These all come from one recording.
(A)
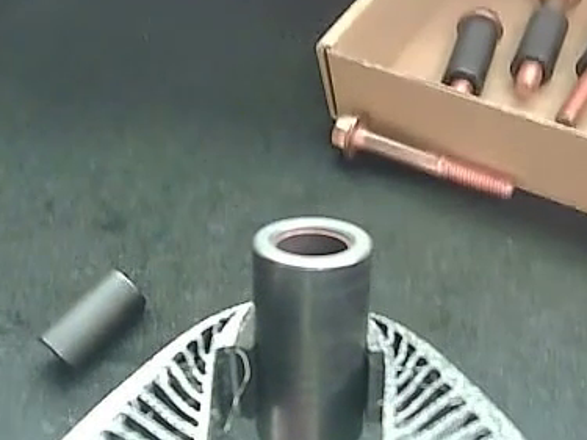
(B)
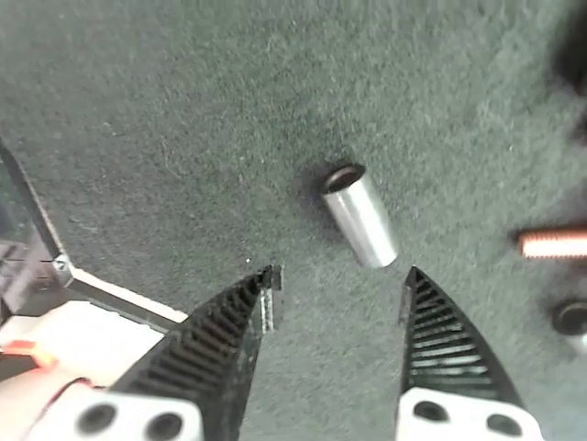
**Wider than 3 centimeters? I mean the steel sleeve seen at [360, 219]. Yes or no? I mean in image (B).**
No

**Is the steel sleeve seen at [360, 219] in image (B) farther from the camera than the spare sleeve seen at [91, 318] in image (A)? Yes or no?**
No

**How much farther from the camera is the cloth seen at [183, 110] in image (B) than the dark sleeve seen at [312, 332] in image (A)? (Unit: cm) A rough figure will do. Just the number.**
4

